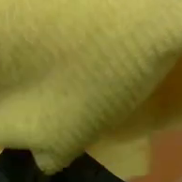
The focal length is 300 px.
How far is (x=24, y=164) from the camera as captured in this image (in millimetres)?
74

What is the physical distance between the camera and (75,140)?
0.082 metres

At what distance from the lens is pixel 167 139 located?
0.205 meters

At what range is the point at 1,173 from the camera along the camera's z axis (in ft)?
0.221

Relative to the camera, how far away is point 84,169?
2.96 inches

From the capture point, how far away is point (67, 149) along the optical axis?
81 millimetres

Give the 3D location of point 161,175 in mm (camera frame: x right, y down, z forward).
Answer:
(42, 54, 209)

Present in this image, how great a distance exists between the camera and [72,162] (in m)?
0.078

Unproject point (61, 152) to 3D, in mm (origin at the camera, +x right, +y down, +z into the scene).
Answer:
(-8, 17, 82)

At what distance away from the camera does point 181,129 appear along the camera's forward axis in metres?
0.206
